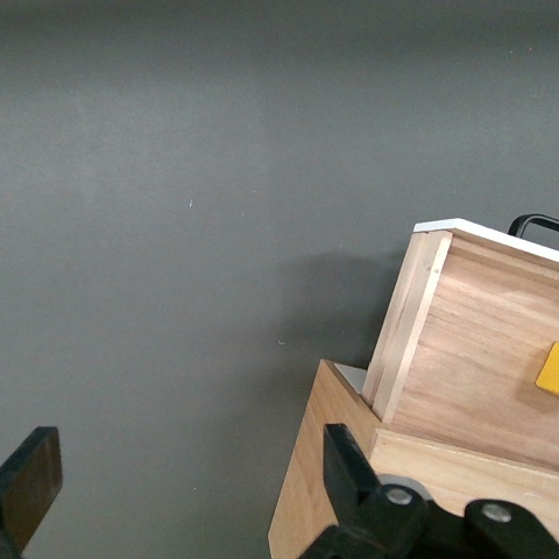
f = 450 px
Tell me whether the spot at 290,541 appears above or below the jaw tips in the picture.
below
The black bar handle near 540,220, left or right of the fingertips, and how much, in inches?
12.0 in to the right
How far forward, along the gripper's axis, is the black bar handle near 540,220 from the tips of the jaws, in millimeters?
259 mm
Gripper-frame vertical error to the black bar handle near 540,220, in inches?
3.9 in up
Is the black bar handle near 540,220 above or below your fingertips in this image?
above
